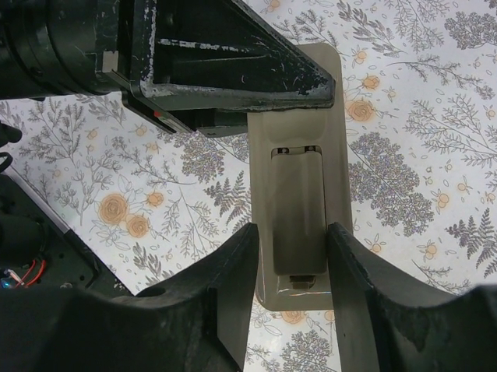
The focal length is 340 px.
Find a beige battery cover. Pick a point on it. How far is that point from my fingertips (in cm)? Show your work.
Where the fingertips would meet: pixel (291, 230), depth ≈ 14.9 cm
Beige battery cover: pixel (298, 148), depth ≈ 15.9 cm
Forward = object depth - fingertip depth = 15.9 - 14.9 = 1.0 cm
Right of the fingertips ≈ 0.3 cm
Down from the fingertips ≈ -3.7 cm
Straight-line distance = √(forward² + right² + down²) = √(1.0² + 0.3² + (-3.7)²) = 3.8 cm
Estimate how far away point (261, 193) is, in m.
0.161
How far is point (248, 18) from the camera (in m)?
0.154
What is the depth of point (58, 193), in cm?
43.3
